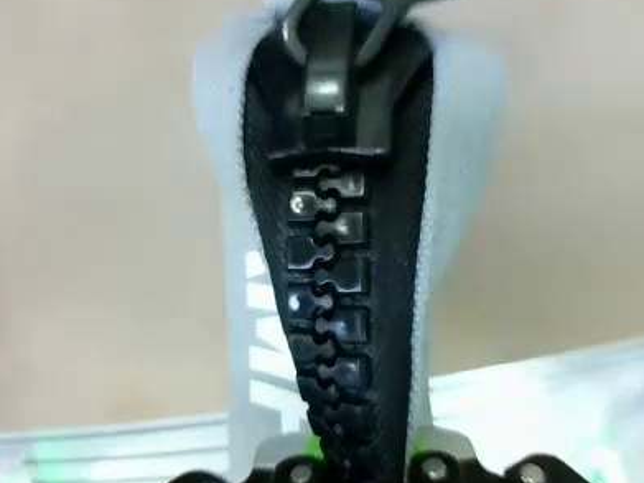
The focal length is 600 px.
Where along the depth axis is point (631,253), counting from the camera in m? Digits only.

0.331

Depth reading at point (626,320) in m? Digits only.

0.340

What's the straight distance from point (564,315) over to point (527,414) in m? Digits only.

0.197

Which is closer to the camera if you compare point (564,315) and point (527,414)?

point (564,315)

